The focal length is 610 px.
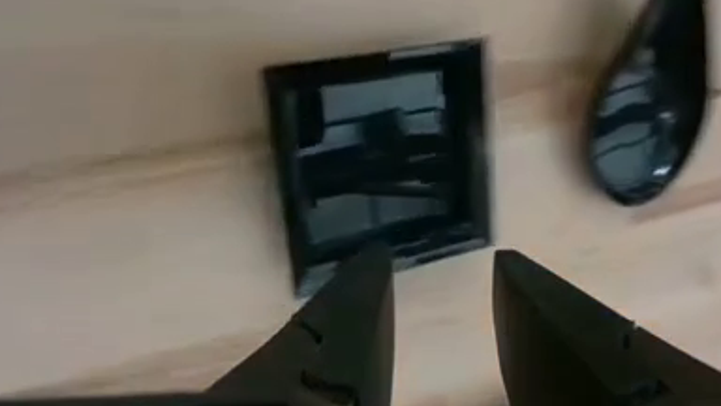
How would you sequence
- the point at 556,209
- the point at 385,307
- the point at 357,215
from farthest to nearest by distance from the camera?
the point at 556,209 > the point at 357,215 > the point at 385,307

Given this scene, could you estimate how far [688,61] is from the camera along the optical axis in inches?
7.44

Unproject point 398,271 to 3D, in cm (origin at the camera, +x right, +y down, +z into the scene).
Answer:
(1.1, 1.9, 17.6)

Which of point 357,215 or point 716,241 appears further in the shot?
point 716,241

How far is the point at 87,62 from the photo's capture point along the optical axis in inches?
5.70

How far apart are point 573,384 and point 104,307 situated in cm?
13.1

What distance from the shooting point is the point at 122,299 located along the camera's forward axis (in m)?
0.165

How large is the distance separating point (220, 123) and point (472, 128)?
0.225 ft

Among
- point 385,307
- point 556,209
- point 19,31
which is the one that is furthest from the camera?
point 556,209

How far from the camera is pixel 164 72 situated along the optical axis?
0.496 feet

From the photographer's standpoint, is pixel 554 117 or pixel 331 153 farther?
pixel 554 117

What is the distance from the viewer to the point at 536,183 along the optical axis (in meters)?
0.201

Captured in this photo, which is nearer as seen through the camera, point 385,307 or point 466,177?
point 385,307

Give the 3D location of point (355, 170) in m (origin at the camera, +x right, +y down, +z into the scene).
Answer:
(-0.001, -0.009, 0.164)

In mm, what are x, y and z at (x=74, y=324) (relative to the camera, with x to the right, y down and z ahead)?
(-73, 31, 162)

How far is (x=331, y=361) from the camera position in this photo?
66 millimetres

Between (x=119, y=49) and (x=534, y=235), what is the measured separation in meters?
0.141

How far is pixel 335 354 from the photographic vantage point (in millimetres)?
68

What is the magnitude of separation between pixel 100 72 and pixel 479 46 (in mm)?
96

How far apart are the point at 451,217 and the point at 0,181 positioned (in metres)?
0.115

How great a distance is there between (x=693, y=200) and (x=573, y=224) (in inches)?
2.33

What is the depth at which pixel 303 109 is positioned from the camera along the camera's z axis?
153mm

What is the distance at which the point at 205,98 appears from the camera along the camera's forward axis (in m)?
0.156
